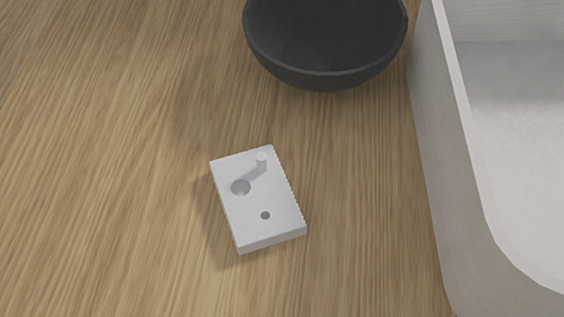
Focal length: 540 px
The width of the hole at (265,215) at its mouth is 0.6 centimetres.
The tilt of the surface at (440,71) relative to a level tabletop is 90°.
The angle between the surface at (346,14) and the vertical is 42°.
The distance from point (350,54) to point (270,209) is 14.6 centimetres.
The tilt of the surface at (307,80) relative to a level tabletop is 79°.
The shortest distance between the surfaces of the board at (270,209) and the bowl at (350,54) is 4.2 centimetres.
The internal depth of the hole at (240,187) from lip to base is 0.4 centimetres.
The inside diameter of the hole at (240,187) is 1.2 centimetres.
